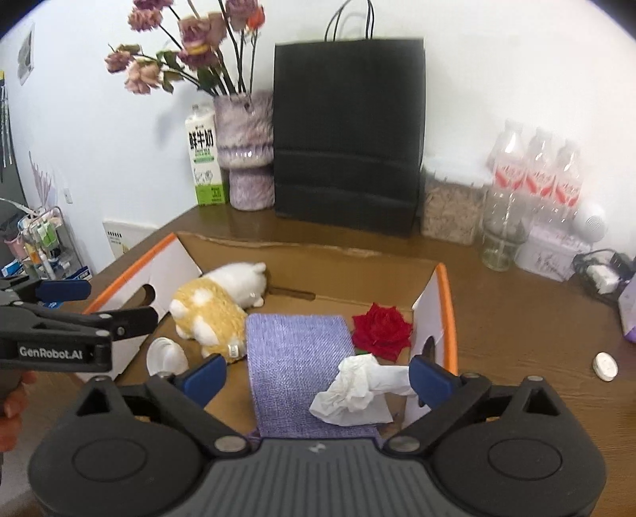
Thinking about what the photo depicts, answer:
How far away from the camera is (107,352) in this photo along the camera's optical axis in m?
0.109

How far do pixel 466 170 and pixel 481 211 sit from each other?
0.071 metres

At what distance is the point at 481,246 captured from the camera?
435mm

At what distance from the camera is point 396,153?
405 mm

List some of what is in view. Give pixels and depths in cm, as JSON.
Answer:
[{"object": "cardboard box", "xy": [445, 302], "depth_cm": 23.8}, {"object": "red rose", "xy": [382, 330], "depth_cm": 26.9}, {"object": "brown table", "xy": [516, 338], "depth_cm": 28.9}, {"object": "purple cloth", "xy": [298, 358], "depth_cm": 24.8}, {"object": "crumpled white tissue", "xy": [357, 391], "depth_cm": 21.1}]

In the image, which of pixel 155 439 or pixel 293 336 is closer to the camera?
pixel 155 439

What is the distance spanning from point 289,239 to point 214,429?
1.434 feet

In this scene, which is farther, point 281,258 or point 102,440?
point 281,258

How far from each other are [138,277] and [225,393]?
169 mm

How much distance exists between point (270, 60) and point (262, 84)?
0.196 feet

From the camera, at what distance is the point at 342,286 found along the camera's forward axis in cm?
33.4

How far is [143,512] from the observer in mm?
31

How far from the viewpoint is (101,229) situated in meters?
1.081

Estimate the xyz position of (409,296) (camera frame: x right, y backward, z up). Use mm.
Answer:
(100, -318, -10)

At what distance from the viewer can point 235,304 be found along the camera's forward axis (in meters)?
0.281

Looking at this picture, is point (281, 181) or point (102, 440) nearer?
point (102, 440)

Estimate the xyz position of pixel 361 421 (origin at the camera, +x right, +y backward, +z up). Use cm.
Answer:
(3.3, -21.3, -10.5)

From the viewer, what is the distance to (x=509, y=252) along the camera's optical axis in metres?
0.393
